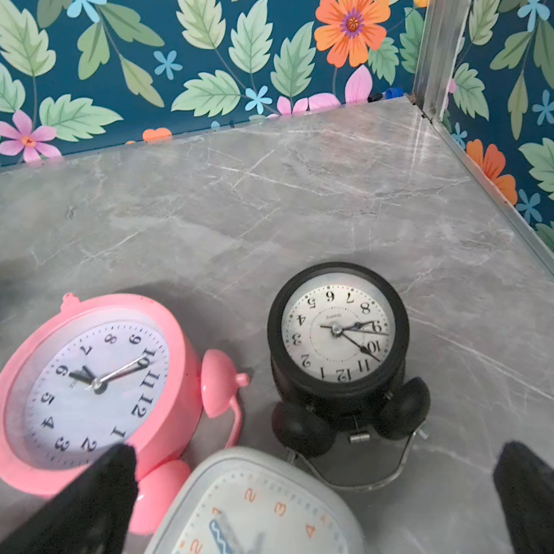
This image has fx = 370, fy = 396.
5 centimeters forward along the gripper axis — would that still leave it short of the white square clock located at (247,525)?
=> No
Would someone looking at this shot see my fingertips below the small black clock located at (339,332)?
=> Yes.
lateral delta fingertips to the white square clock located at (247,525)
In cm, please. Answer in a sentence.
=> Lining my fingers up with the white square clock located at (247,525) takes a sideways move of 2.5 centimeters left.
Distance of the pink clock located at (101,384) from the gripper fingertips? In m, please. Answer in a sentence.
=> The pink clock located at (101,384) lies roughly 0.166 meters from the fingertips.
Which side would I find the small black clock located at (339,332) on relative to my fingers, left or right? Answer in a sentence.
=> Horizontally, the small black clock located at (339,332) is offset from the gripper to the right.
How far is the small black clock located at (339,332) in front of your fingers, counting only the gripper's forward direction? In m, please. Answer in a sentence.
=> The approach-axis offset between the TCP and the small black clock located at (339,332) is 0.111 meters.
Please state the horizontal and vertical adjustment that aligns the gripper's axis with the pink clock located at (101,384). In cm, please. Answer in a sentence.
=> The sideways and vertical offset from the gripper's axis to the pink clock located at (101,384) is 11.9 centimeters left and 6.9 centimeters down.
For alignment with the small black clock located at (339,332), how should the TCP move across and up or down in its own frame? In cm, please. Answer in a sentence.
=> To center the small black clock located at (339,332) on the tool axis, the gripper moves 1.9 centimeters right and 4.6 centimeters down.
